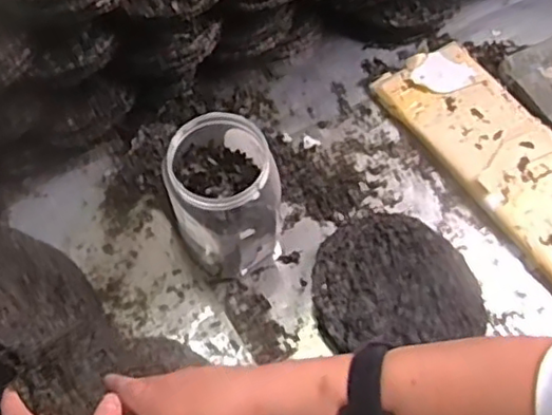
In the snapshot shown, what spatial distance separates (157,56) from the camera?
848mm

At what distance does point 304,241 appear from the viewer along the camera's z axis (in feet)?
2.912

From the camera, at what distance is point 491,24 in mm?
1050

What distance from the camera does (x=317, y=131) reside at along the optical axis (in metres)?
0.962

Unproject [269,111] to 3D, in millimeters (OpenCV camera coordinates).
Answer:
(-10, -143, 976)

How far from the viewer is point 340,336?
0.799 m

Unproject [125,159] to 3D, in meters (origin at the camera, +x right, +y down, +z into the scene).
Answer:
(-0.205, -0.065, 0.894)

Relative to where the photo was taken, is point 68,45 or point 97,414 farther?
point 68,45

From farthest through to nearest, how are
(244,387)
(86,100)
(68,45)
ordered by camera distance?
(86,100), (68,45), (244,387)

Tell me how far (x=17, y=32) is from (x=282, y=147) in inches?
15.19

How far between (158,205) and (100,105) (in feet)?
0.510

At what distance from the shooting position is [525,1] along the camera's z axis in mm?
1064

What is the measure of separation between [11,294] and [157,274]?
0.192 m

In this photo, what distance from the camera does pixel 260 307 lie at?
0.851 metres

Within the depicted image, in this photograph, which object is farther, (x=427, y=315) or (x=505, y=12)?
(x=505, y=12)

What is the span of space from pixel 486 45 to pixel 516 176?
0.247 meters

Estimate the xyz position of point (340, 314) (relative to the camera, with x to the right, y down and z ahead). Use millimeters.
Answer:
(76, 125, 810)

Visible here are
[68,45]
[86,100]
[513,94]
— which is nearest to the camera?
[68,45]

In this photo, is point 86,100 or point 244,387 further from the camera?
point 86,100

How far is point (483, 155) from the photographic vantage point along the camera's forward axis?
91.2cm

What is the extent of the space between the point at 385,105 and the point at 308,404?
61.9cm

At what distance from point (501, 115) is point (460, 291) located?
27.7 cm

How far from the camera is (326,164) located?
3.059ft
